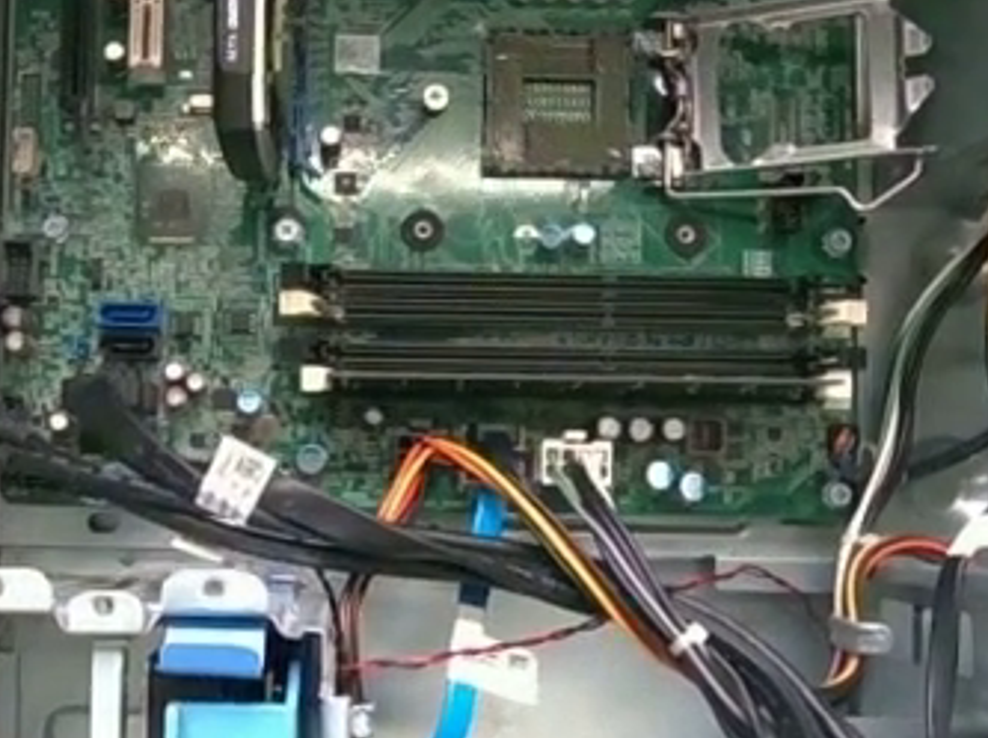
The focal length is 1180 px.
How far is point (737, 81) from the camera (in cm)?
33.4
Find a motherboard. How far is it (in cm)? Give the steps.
Location: (399, 140)
Edge pixels: (8, 103), (862, 137)
Size in the image = sqrt((862 - 8)**2 + (137 - 103)**2) = 855 px
Actual size ~ 24.0 cm
Distance from the camera = focal length * actual size / size in the image = 1180 * 24.0 / 855 = 33.1 cm
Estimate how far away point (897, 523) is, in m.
0.338
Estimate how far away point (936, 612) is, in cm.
26.8
